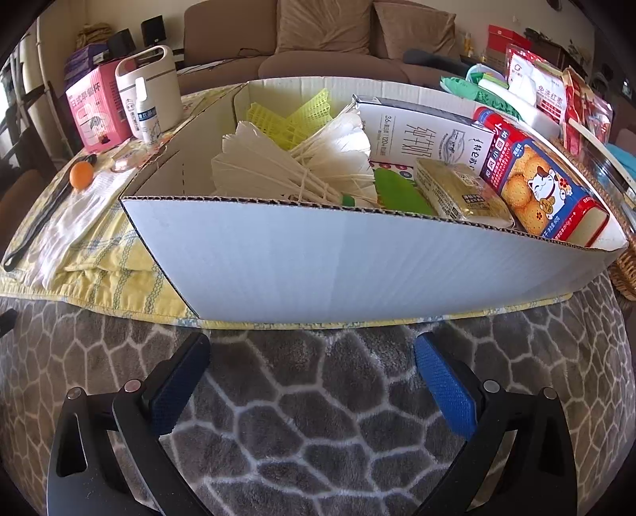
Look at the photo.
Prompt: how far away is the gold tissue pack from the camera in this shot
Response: about 12.9cm

